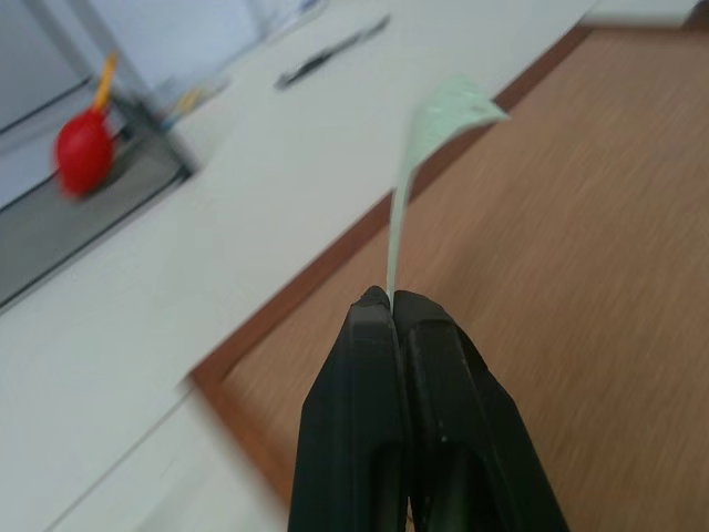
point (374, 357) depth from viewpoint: 0.068 m.
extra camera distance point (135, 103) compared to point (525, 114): 0.110 m.
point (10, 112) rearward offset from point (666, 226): 0.243 m.
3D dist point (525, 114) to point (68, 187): 0.423 m.
